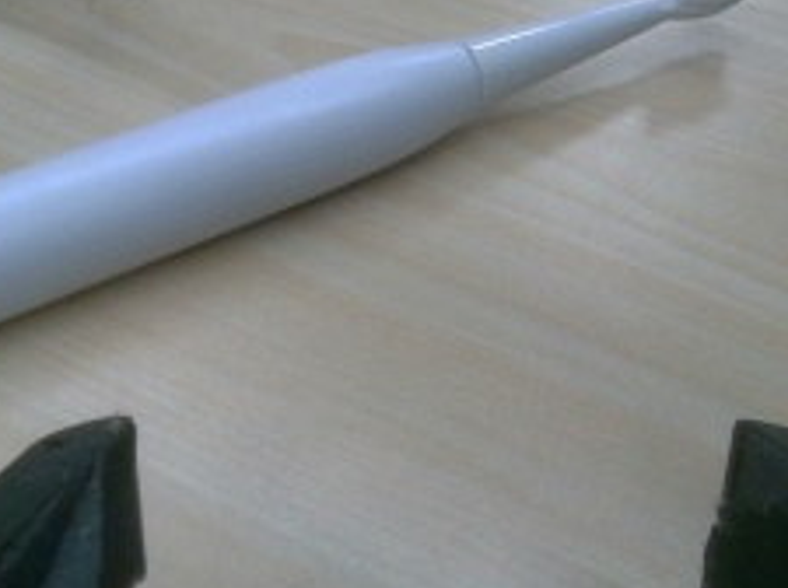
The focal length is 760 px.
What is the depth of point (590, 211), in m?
0.168
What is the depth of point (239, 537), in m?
0.132
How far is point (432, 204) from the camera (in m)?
0.169
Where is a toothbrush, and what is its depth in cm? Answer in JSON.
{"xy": [124, 197], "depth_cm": 14.8}
